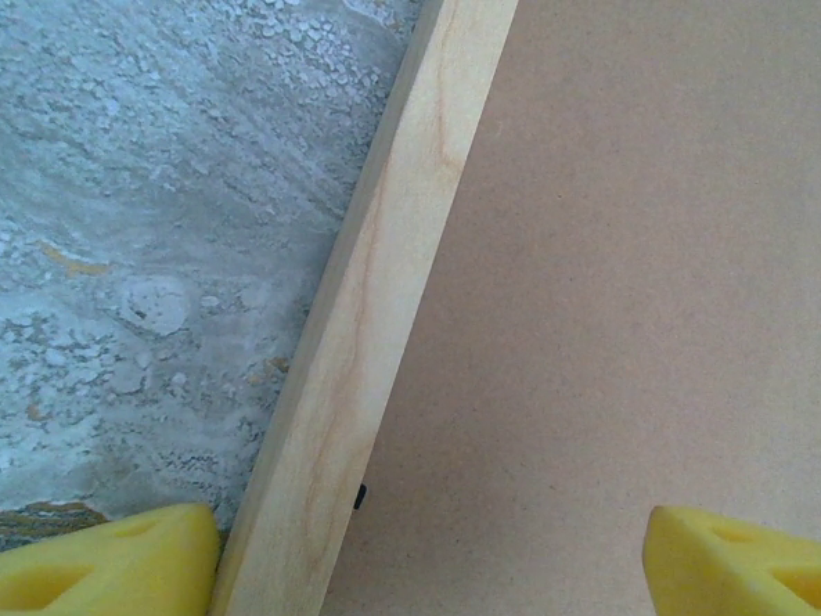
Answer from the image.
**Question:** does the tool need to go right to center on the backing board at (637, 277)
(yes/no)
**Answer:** Yes.

